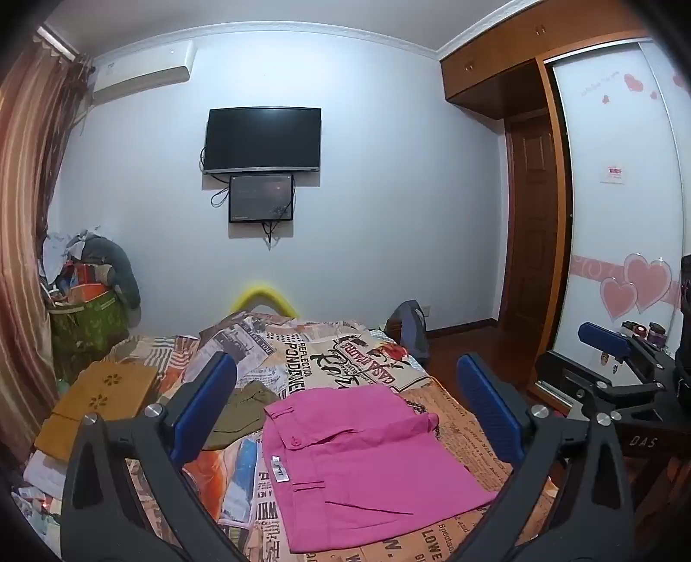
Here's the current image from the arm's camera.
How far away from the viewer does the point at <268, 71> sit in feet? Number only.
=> 4.5
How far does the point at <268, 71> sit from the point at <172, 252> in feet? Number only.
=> 4.6
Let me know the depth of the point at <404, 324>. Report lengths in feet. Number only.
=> 6.0
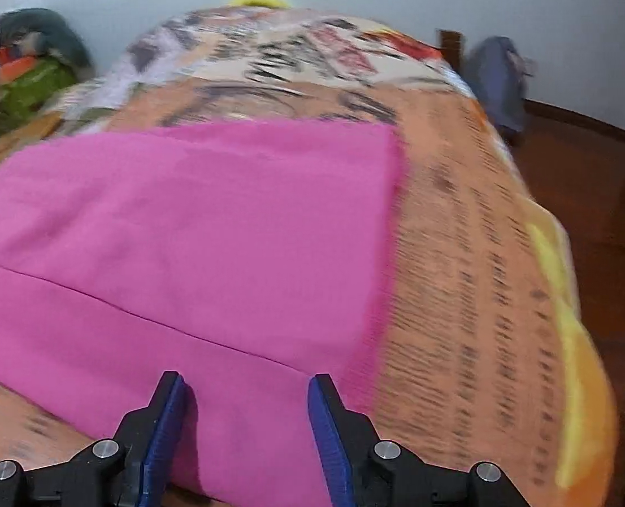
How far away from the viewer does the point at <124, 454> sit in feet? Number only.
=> 0.2
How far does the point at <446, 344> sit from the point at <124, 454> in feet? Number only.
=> 0.5
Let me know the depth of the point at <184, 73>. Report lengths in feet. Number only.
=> 1.4
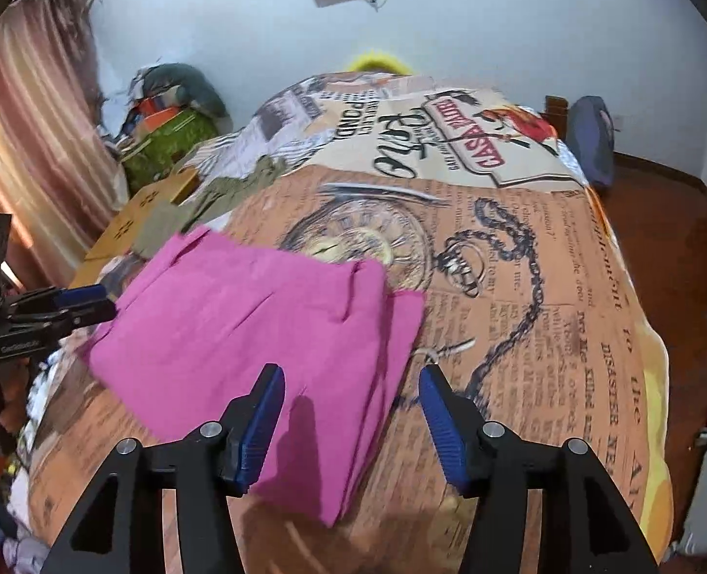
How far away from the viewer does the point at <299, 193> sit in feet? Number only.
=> 1.0
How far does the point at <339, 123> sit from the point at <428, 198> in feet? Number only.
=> 1.2
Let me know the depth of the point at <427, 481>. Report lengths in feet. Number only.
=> 0.4
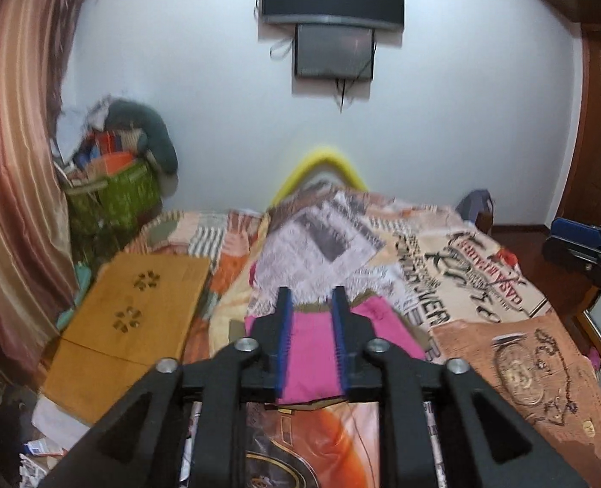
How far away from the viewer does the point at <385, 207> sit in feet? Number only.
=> 2.4
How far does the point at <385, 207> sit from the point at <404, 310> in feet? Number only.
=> 1.2
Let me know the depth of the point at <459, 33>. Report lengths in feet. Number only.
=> 3.1
